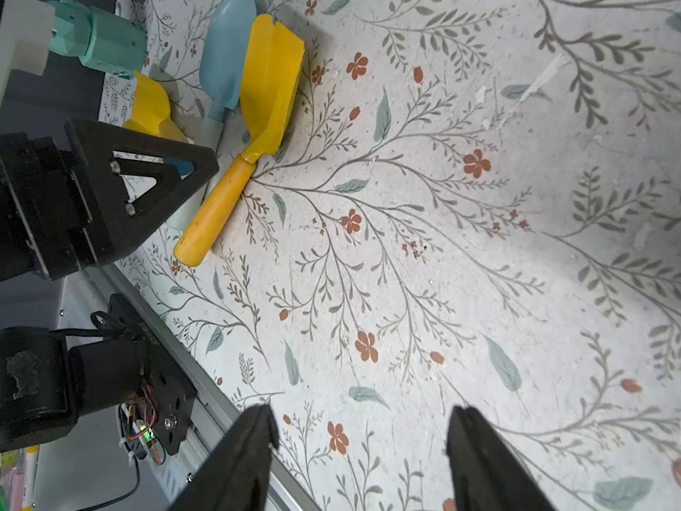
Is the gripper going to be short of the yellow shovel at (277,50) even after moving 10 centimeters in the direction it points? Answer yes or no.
Yes.
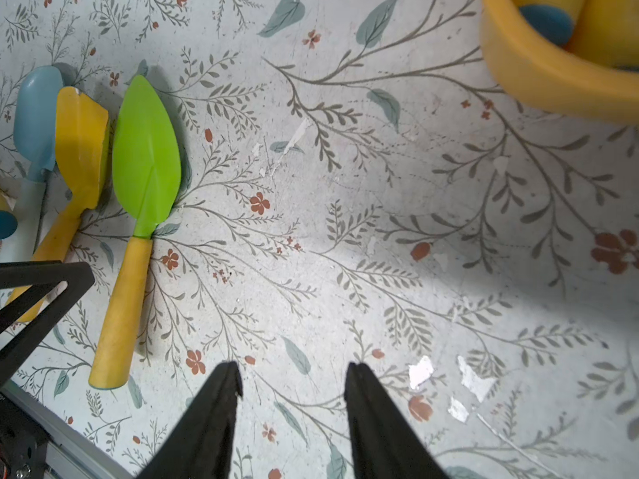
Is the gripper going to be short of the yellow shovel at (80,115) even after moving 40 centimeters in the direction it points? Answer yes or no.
No.
